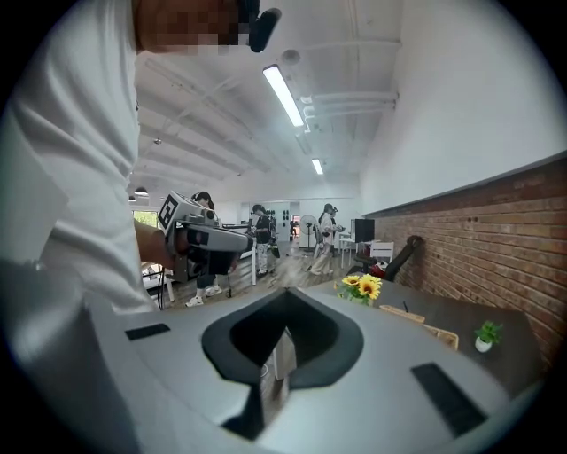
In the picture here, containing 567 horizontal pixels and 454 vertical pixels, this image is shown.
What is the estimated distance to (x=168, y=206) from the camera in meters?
0.19

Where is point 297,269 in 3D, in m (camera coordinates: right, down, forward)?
(0.243, 1.141, 3.240)

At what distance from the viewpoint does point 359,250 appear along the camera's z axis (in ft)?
13.16

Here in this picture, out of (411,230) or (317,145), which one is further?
(317,145)

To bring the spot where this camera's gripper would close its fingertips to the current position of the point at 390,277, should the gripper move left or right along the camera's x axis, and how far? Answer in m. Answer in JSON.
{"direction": "right", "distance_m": 1.243}

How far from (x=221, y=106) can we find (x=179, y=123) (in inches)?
45.39

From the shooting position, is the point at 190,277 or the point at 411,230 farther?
the point at 411,230

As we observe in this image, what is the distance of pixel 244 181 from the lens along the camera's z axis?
536.2 cm

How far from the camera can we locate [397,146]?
1427 millimetres

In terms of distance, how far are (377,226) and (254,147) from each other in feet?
14.01

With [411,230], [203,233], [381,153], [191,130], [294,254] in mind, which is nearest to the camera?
[203,233]

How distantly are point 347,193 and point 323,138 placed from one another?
272.0 centimetres

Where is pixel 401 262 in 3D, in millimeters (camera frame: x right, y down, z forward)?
(1273, 429, 1193)

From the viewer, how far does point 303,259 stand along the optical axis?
4.04m

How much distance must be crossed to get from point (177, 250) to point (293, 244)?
541.9cm

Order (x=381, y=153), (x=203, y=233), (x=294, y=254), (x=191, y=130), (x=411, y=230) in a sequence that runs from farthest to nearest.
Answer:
(x=294, y=254) > (x=191, y=130) > (x=381, y=153) > (x=411, y=230) > (x=203, y=233)

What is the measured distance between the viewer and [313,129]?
213.5 cm

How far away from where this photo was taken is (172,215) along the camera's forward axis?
185 mm

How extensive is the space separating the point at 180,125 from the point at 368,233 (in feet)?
16.60

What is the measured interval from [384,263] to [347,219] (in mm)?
3110

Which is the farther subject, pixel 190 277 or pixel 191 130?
pixel 191 130

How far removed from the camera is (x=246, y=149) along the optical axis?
400.9cm

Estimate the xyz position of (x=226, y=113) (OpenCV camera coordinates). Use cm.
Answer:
(-128.6, -230.6, 220.1)

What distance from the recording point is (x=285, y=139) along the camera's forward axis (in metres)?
3.41

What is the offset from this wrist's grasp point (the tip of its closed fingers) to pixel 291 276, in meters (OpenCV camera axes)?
(0.084, 1.097, 2.696)

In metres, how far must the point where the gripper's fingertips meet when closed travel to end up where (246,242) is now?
0.10

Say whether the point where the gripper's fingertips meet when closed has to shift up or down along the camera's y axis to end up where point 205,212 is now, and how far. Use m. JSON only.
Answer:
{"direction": "up", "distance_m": 0.075}
